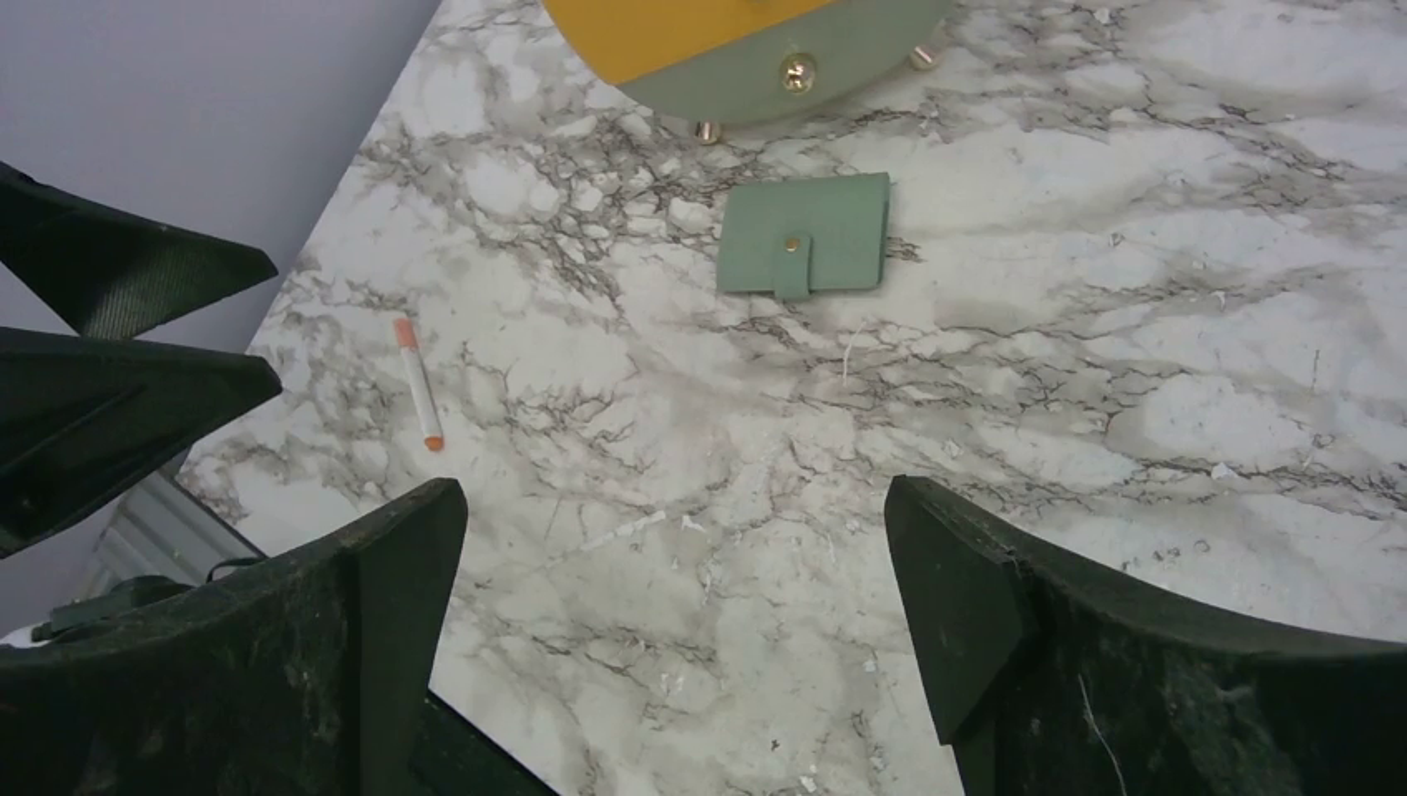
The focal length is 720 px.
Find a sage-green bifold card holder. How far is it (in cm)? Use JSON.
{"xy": [803, 224], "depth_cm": 45.6}
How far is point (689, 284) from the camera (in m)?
0.487
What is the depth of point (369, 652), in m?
0.105
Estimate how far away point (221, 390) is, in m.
0.224
